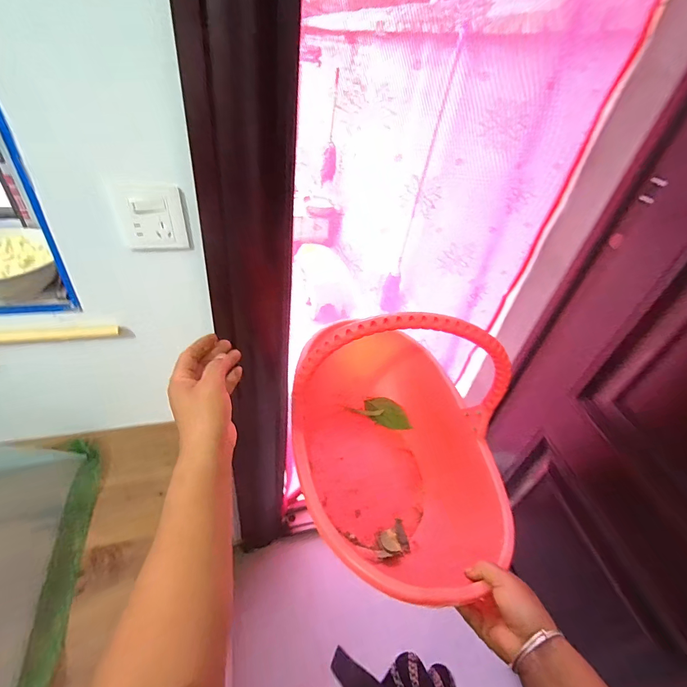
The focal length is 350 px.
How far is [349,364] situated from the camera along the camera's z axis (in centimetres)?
80.8

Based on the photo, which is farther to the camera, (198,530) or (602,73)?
(602,73)

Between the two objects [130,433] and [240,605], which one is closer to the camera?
[130,433]

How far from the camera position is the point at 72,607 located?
0.519m

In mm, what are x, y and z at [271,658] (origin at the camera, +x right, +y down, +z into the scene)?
(-216, 948, 1067)

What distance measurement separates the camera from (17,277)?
526mm

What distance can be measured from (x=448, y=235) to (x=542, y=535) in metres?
0.834

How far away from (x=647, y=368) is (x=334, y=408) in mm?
647

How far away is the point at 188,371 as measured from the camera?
378mm

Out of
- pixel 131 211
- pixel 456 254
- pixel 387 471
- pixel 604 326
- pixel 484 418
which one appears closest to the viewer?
pixel 131 211

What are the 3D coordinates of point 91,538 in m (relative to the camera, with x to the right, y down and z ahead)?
(-0.419, 0.325, 0.589)

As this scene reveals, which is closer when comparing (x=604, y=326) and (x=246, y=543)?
(x=604, y=326)

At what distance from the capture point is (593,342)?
32.32 inches

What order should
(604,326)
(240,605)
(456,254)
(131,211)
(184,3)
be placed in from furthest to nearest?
(240,605) → (456,254) → (604,326) → (131,211) → (184,3)

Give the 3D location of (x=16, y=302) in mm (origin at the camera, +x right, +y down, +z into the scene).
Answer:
(-500, -62, 542)

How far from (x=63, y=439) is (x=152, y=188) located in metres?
0.561

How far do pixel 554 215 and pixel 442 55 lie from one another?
4.359 feet

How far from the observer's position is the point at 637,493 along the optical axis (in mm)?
712

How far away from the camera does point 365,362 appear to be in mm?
807

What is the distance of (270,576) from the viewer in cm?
120.0

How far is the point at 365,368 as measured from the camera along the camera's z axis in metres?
0.808

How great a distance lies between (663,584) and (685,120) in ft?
2.980

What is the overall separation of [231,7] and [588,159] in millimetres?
997
